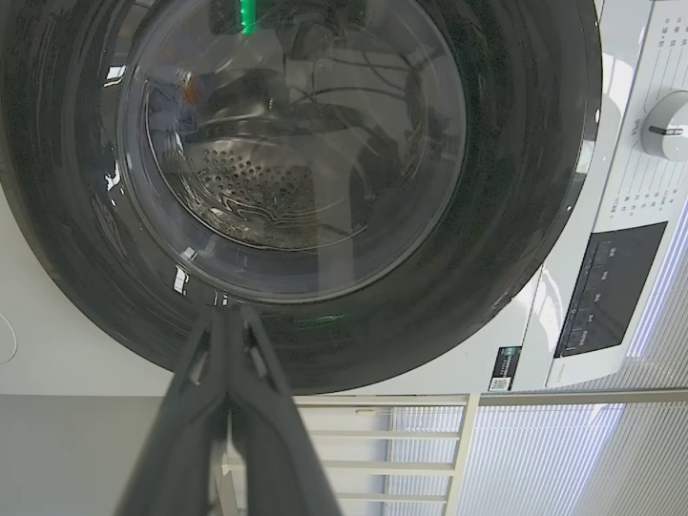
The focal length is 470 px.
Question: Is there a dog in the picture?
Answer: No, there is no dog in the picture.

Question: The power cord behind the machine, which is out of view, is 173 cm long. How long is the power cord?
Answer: The power cord is 173 cm long.

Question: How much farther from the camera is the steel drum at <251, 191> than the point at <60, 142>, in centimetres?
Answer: 9.5 centimeters

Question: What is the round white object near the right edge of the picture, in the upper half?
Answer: It is a control dial.

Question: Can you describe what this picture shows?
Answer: A gripper is in front of a white front-loading washing machine with a dark round door, seen turned on its side in the picture.

